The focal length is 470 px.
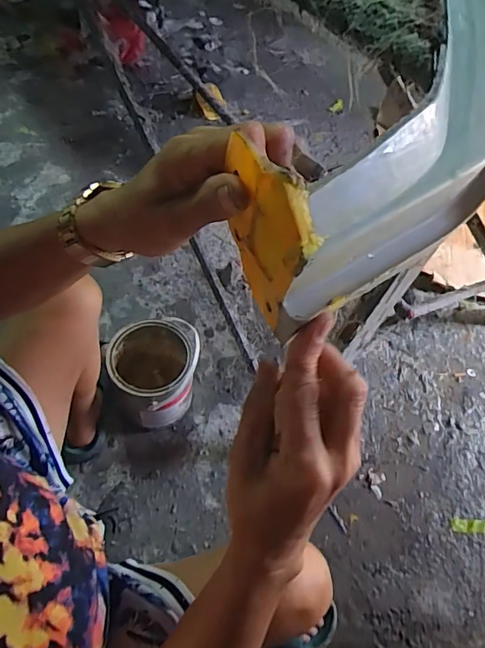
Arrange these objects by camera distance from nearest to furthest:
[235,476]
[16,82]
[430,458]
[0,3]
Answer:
[235,476]
[430,458]
[16,82]
[0,3]

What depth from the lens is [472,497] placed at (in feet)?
3.31

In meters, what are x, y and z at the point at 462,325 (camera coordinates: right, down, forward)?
(0.580, 0.004, 1.232)

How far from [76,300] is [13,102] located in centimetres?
130.7

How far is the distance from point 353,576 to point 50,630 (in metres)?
0.72

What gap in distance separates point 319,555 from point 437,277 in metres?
0.95

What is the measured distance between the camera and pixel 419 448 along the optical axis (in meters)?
1.05

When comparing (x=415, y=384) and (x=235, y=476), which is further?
(x=415, y=384)

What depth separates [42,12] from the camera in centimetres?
175.3

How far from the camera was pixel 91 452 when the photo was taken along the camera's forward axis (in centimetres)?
96.7

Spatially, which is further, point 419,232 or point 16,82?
point 16,82

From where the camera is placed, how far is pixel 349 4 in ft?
1.49

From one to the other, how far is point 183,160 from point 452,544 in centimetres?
100.3

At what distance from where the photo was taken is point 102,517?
2.107ft

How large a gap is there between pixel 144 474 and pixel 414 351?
2.352ft

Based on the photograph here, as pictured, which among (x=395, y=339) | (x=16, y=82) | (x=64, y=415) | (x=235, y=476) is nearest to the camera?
(x=235, y=476)

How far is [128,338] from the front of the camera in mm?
942

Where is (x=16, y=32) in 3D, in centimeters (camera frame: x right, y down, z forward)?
(-86.0, -110.5, 177.5)

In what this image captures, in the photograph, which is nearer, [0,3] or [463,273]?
[463,273]

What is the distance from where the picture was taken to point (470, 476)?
40.57 inches

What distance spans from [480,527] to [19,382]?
935 millimetres

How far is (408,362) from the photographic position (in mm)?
1165

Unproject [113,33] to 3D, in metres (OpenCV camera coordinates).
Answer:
(-0.458, -1.029, 1.661)
